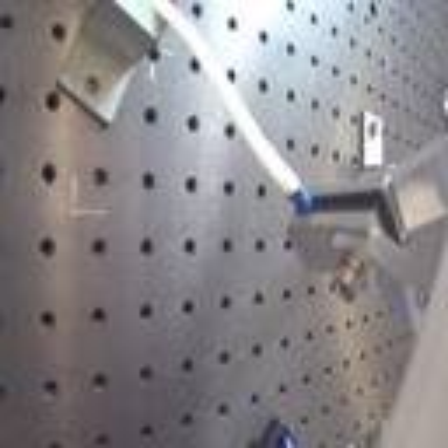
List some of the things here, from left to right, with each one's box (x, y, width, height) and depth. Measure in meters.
metal angle bracket: [60, 0, 104, 126]; 0.160 m
small metal bracket: [360, 112, 25, 56]; 0.295 m

